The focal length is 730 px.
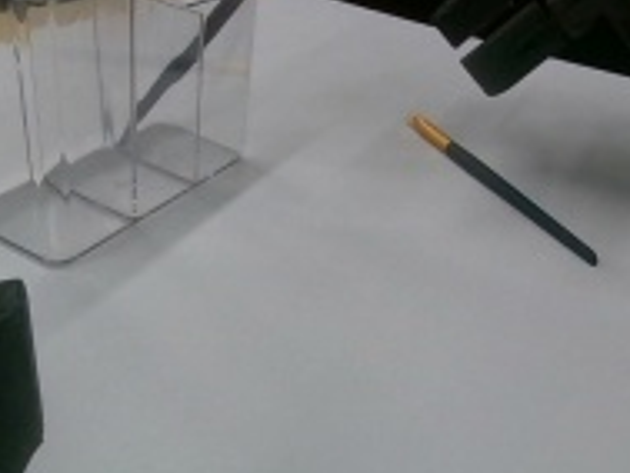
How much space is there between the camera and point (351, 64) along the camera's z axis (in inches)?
19.50

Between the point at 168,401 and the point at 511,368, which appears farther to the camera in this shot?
the point at 511,368

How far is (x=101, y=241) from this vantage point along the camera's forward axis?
286 mm

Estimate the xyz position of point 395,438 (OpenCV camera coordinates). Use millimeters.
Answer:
(25, 62, 222)

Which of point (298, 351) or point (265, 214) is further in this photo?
point (265, 214)

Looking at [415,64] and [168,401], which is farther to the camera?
[415,64]

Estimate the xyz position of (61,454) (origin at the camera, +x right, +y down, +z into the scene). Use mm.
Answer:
(-72, 62, 201)

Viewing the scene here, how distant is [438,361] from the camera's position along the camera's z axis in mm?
254

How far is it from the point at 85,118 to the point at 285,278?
95 millimetres

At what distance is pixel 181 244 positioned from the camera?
29.5 centimetres

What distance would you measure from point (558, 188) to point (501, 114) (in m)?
0.090

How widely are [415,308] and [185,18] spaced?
14.2cm

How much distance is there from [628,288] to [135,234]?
0.209 m

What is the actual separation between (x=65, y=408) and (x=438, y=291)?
0.484ft

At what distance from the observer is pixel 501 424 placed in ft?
0.763

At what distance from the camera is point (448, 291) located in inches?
11.40

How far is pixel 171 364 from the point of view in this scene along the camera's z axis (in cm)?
23.6

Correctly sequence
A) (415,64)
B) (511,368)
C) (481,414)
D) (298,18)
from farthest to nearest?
1. (298,18)
2. (415,64)
3. (511,368)
4. (481,414)

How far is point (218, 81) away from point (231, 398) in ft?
0.490

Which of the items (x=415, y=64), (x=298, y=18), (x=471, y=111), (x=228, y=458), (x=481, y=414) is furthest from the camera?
(x=298, y=18)

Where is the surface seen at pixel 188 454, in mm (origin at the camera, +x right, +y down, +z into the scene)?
(-37, 63, 207)

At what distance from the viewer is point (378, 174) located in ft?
1.201

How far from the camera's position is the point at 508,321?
0.278 meters
